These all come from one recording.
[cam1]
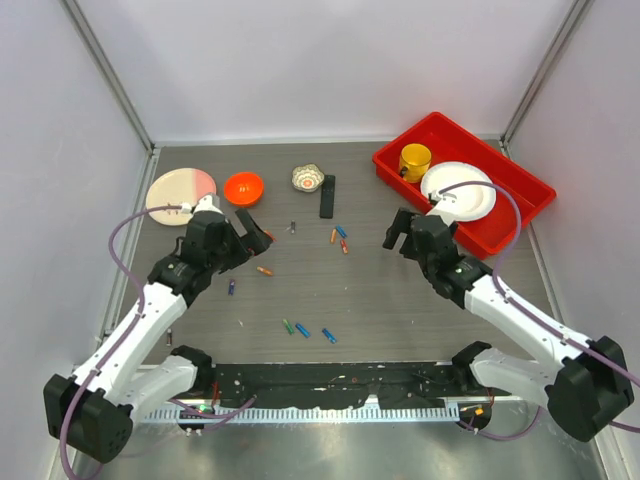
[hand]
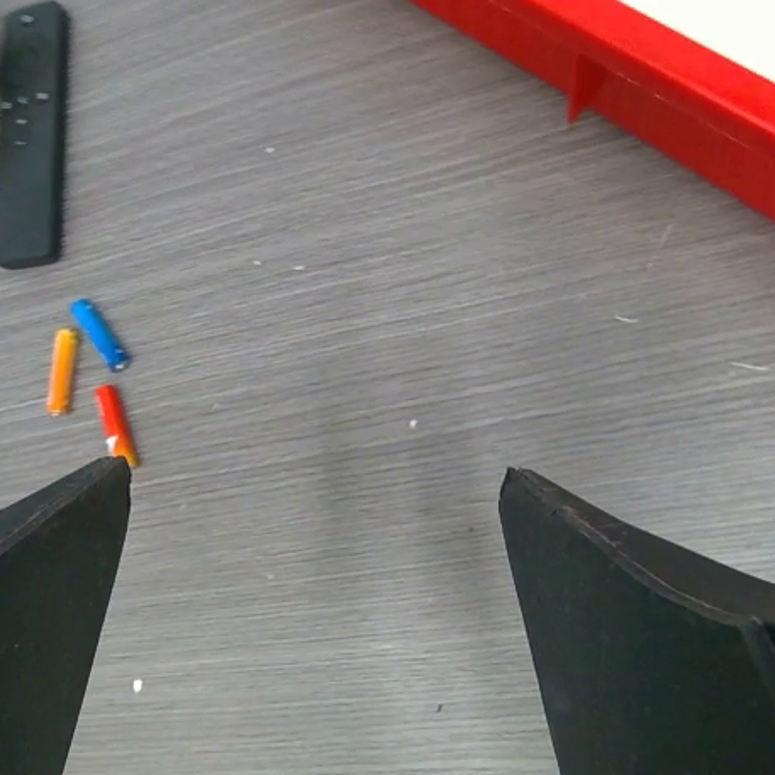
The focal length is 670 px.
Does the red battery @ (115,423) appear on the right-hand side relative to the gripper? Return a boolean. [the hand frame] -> False
